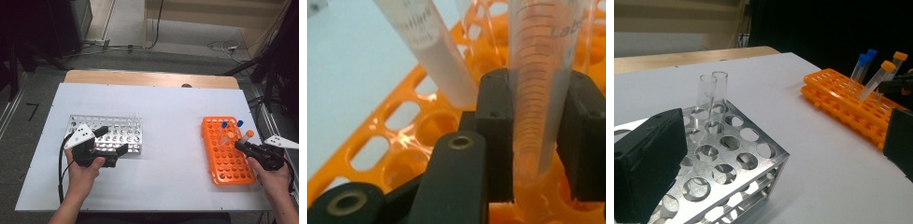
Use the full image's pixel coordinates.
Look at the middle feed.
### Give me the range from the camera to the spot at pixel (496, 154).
7.9 cm.

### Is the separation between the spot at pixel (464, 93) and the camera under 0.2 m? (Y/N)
Y.

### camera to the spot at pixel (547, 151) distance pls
9.1 cm.

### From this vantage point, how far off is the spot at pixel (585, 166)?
7.5 cm.

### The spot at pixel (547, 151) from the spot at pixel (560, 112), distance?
1.4 cm.

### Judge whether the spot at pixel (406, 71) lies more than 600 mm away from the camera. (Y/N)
N.

